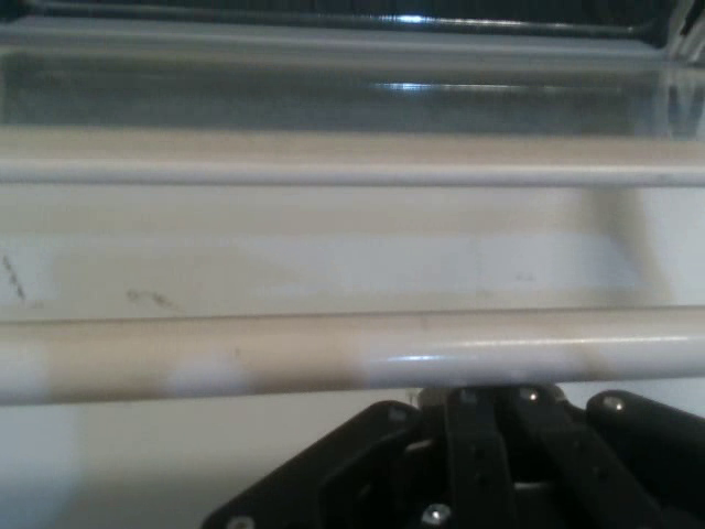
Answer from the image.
Operator: Along the viewing direction, how far away is the spot at pixel column 91, row 289?
Robot: 289 millimetres
Operator: Work out how far the spot at pixel column 568, row 290 is from the camera's viewpoint.
Robot: 315 millimetres
Operator: Tell me the distance from the viewpoint to the spot at pixel column 126, row 311.
Robot: 289 millimetres
Operator: What depth would a depth sensor at the camera report for the spot at pixel column 93, row 294?
Robot: 288 millimetres
Operator: How distant is the spot at pixel column 568, row 290 from the spot at pixel column 452, row 297?
Robot: 56 millimetres
Operator: The spot at pixel column 93, row 294 from the spot at pixel column 126, row 311, distance?
Robot: 16 millimetres
